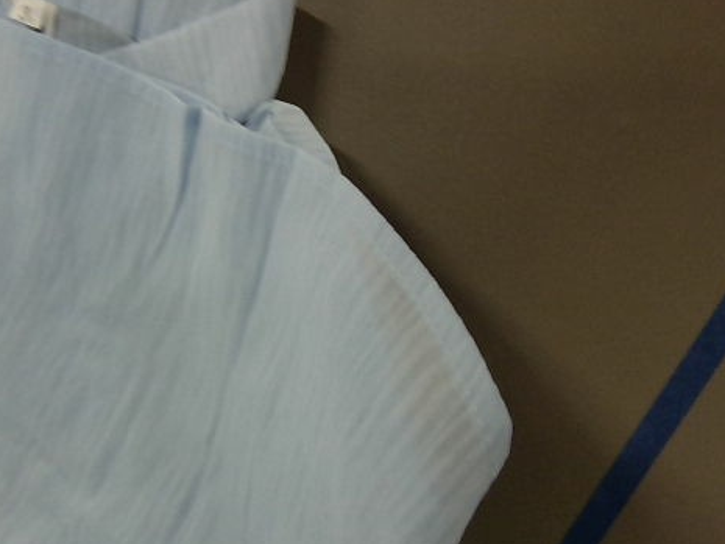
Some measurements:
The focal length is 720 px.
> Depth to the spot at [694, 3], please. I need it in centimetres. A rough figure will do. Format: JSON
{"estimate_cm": 25}
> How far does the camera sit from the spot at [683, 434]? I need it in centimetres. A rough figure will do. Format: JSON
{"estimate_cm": 26}
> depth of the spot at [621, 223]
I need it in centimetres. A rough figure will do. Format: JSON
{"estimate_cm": 26}
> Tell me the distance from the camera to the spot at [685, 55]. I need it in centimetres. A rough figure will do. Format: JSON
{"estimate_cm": 25}
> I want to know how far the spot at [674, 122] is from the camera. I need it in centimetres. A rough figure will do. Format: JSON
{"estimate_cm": 25}
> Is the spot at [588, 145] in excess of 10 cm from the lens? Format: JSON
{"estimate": true}
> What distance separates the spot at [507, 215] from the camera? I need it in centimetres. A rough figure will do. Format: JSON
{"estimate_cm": 27}
